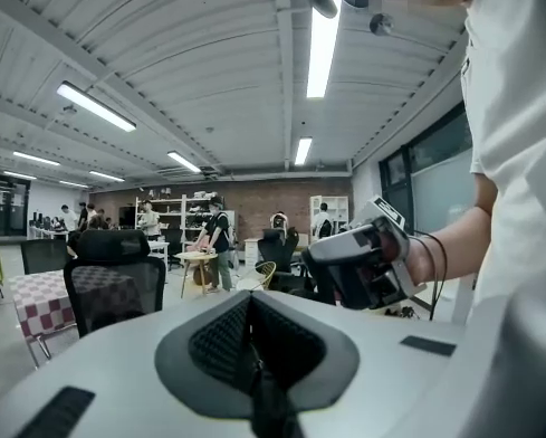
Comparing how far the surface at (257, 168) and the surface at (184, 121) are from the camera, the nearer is the surface at (184, 121).
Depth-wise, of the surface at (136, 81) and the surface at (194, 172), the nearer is the surface at (136, 81).
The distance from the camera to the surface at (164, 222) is 4.35 m.
